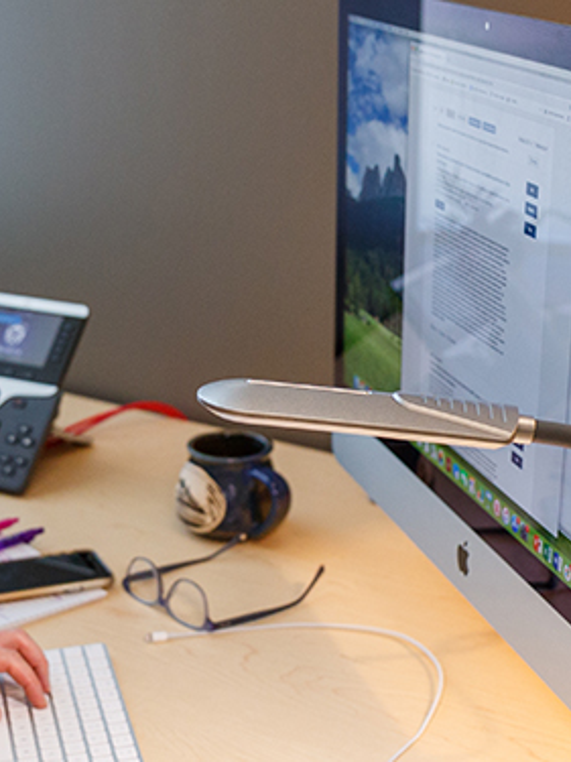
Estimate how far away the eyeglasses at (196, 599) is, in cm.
128.7
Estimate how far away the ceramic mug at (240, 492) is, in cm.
138.7
